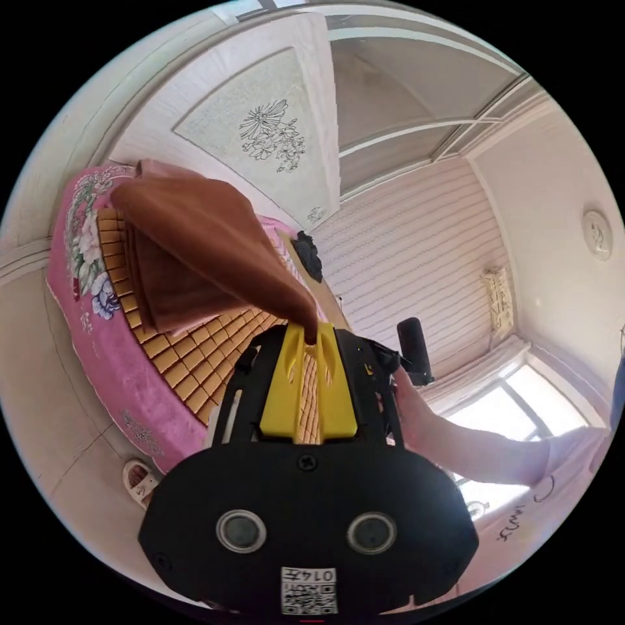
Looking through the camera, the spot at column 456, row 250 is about 76.2in away.
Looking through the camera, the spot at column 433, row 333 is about 92.6in away.
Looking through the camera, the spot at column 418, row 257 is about 82.0in away.
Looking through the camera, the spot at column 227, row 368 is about 13.0in away.
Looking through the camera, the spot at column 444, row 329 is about 91.0in away.
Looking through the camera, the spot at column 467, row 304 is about 84.2in away.
